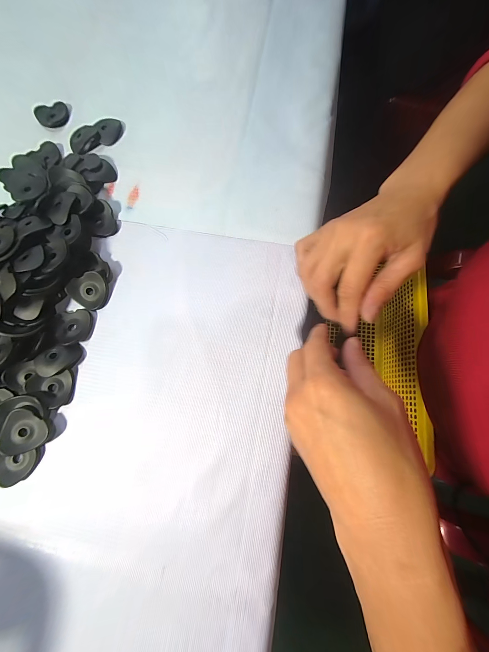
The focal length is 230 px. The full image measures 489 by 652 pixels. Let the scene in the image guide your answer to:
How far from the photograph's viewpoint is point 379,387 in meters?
0.140

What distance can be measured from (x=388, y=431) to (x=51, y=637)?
291mm

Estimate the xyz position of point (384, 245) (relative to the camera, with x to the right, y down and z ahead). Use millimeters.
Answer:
(98, -56, 164)

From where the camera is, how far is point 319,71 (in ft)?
0.901

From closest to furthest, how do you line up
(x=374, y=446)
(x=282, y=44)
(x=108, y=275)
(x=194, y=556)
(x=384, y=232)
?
1. (x=374, y=446)
2. (x=384, y=232)
3. (x=194, y=556)
4. (x=108, y=275)
5. (x=282, y=44)

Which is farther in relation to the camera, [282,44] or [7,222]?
[282,44]

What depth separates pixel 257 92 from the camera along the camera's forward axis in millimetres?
274

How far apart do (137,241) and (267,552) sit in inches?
11.67

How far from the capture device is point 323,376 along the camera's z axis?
135 millimetres

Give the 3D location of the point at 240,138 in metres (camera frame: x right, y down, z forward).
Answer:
(-0.005, -0.209, 0.263)

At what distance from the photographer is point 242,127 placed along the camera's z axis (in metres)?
0.265

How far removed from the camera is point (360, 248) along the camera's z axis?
168mm

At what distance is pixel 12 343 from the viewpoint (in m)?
0.196

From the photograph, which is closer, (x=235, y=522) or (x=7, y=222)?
(x=235, y=522)

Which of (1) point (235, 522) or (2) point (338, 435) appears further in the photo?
(1) point (235, 522)

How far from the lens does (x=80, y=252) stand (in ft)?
0.731

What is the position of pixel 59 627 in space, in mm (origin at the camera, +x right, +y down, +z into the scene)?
(-140, 229, 178)

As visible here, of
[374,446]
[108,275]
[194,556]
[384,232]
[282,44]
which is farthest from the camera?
[282,44]

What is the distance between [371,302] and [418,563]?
0.479 ft

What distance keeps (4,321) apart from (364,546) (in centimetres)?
30.1

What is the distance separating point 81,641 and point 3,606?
0.227ft

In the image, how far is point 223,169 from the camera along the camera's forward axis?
25.4cm

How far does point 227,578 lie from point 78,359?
216mm
